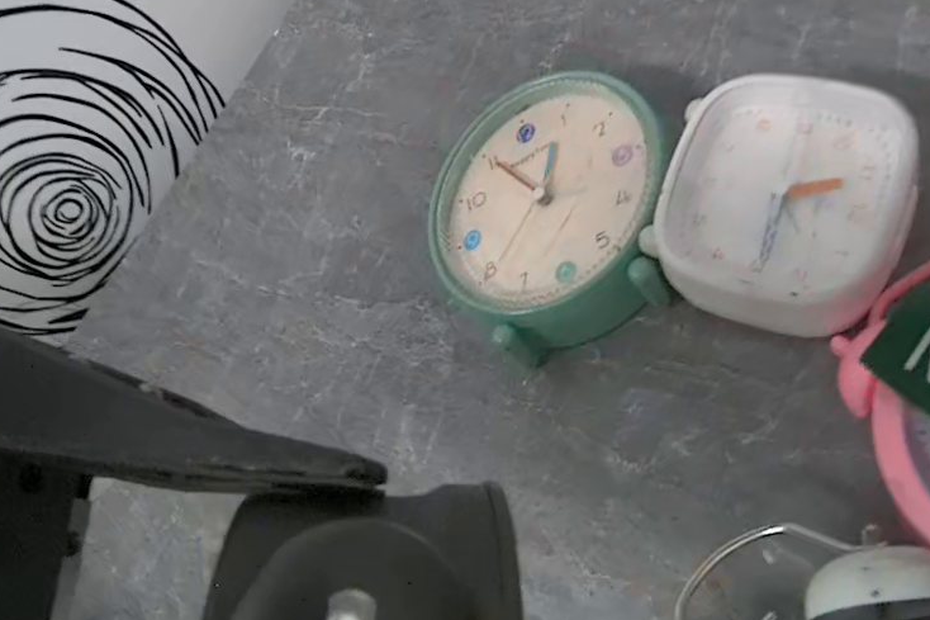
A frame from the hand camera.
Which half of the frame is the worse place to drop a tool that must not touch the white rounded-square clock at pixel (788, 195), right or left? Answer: right
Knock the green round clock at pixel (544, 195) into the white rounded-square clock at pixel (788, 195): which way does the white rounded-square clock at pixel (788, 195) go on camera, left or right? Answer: right
